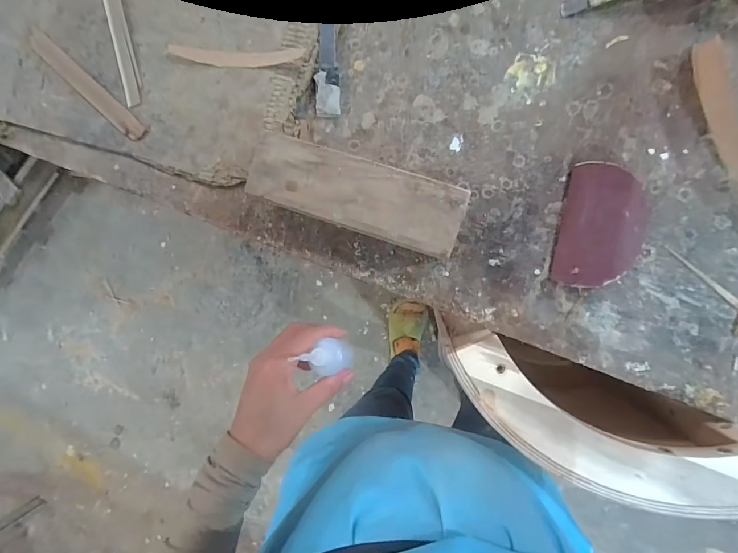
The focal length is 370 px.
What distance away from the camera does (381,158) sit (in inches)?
15.97

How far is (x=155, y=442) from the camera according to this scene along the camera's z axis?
144.6 cm

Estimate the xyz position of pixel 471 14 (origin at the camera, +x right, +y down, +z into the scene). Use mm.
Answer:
(107, -272, 386)

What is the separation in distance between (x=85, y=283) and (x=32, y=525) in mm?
981

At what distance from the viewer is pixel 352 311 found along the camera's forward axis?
49.86 inches

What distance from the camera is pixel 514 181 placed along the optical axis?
38.5cm

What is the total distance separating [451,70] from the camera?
1.285 feet

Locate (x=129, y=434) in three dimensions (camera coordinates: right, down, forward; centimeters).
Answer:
(-93.8, 61.9, 144.6)

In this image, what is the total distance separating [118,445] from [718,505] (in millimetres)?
1768

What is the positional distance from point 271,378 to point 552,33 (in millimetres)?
428

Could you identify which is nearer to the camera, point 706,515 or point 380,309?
point 706,515

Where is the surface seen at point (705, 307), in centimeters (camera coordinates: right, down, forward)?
(32.4, 3.0, 35.9)

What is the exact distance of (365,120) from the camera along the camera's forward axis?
0.406 metres

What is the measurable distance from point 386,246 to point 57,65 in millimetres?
468

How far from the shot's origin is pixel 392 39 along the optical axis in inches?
15.73

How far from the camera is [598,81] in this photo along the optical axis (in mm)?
369

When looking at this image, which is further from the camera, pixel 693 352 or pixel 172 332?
pixel 172 332

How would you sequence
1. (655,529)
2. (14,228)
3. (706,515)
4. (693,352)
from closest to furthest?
(706,515) → (693,352) → (655,529) → (14,228)

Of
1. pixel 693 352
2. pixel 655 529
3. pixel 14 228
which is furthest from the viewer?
pixel 14 228

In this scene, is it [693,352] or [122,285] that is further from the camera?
[122,285]

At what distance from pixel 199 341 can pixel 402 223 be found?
48.53 inches

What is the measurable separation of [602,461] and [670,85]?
1.176ft

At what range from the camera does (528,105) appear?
0.380 meters
